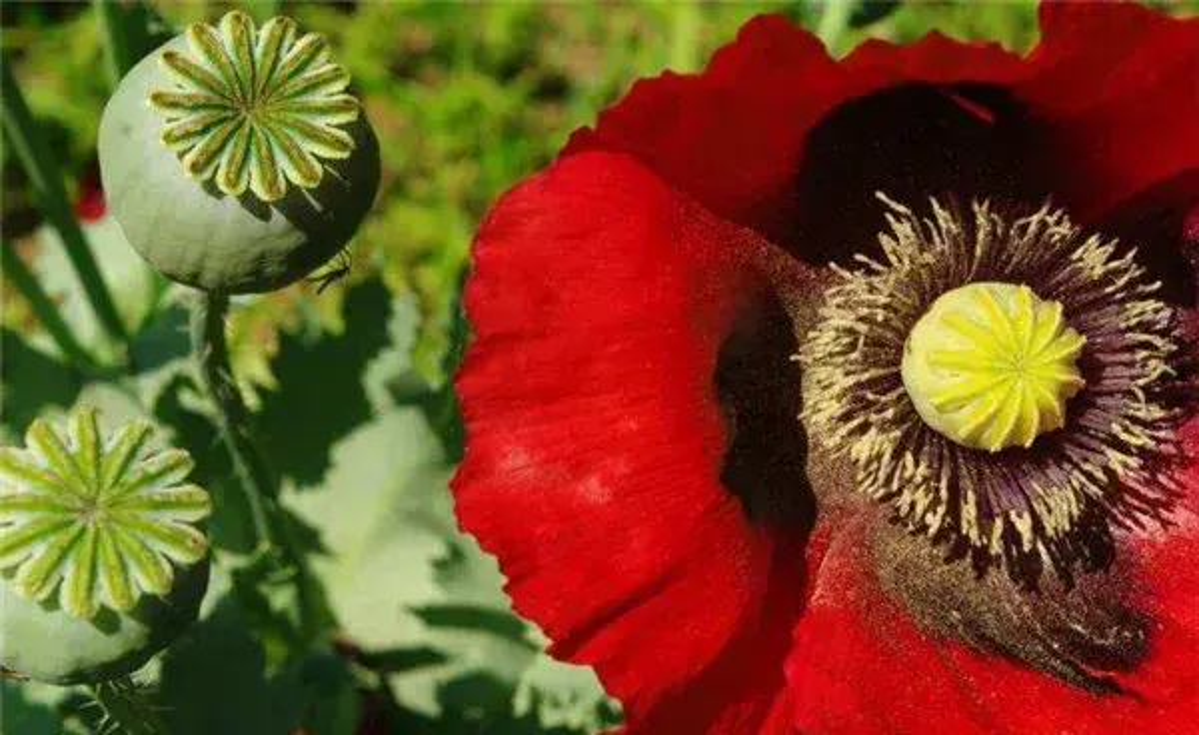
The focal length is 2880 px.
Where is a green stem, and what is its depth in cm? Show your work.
Location: (248, 454)
Opposite edges: (196, 306), (312, 634)
Apparent span = sqrt((312 - 196)^2 + (634 - 306)^2) = 348 px
Physical span: about 4.8 cm
Depth = focal length * physical span / apparent span = 2880 * 4.8 / 348 = 39.7 cm
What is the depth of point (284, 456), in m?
0.48
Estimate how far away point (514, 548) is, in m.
0.38
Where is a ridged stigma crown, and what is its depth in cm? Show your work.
Location: (254, 106)
Opposite edges: (162, 66), (352, 138)
Apparent span = sqrt((352 - 162)^2 + (138 - 66)^2) = 203 px
Physical span: about 2.4 cm
Depth = focal length * physical span / apparent span = 2880 * 2.4 / 203 = 34.0 cm
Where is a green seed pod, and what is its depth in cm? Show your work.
Location: (238, 156)
Opposite edges: (108, 198), (364, 114)
Apparent span = sqrt((364 - 108)^2 + (198 - 114)^2) = 269 px
Physical span: about 3.2 cm
Depth = focal length * physical span / apparent span = 2880 * 3.2 / 269 = 34.3 cm
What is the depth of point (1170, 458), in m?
0.43
